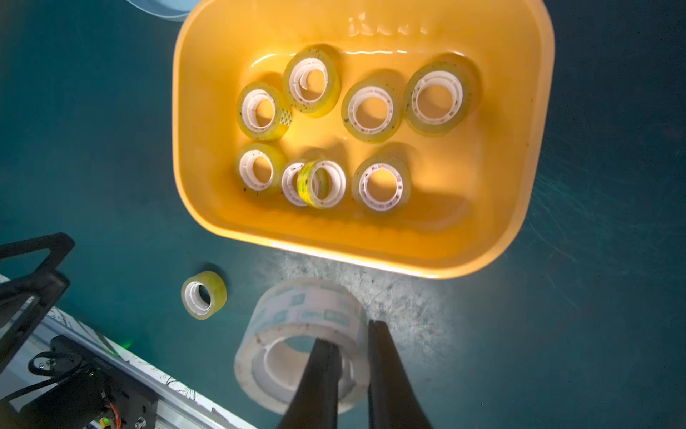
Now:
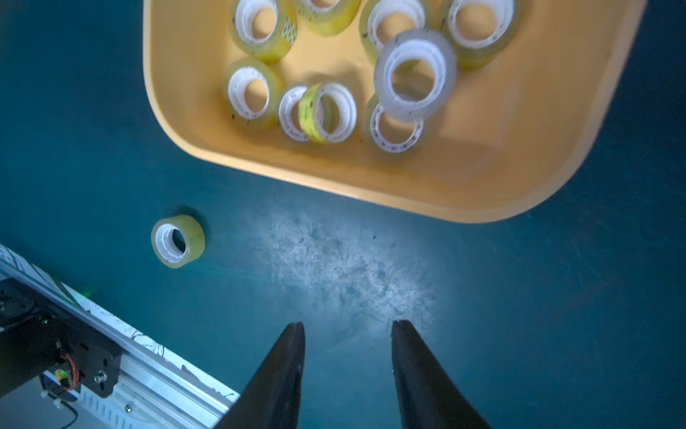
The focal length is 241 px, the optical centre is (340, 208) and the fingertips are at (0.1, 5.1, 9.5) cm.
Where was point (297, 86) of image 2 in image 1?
[295, 162]
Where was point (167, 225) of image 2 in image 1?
[194, 282]
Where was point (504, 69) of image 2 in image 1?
[465, 135]
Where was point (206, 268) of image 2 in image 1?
[229, 316]
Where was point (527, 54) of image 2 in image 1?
[482, 121]
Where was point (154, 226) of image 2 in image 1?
[183, 284]
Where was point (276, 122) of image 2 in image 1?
[280, 191]
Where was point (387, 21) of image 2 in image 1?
[364, 103]
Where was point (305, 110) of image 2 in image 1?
[302, 185]
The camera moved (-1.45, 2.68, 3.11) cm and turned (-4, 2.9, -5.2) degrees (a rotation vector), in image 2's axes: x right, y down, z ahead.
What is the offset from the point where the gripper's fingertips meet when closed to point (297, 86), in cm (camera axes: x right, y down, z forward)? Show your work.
In image 1: (295, 162)
Lens distortion: small, but non-square pixels can throw off triangulation
Estimated depth ≈ 18.2 cm
Right of the camera ≈ -3.3 cm
Down from the camera ≈ -8.6 cm
Offset = (right, down, depth) - fingertips = (-3.3, -8.6, 18.2) - (0.1, 5.1, 9.5) = (-3.4, -13.7, 8.7) cm
Is that point where the fingertips would close? no
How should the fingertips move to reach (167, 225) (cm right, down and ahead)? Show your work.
In image 1: (194, 282)
Lens distortion: small, but non-square pixels can throw off triangulation
Estimated depth ≈ 22.6 cm
Right of the camera = (x - centre x) * depth / focal length = (167 - 340) * 22.6 / 241 = -16.2 cm
Down from the camera = (y - centre y) * depth / focal length = (225 - 208) * 22.6 / 241 = 1.6 cm
Offset = (right, down, depth) - fingertips = (-16.2, 1.6, 22.6) - (0.1, 5.1, 9.5) = (-16.3, -3.5, 13.1) cm
Is that point where the fingertips would close? no
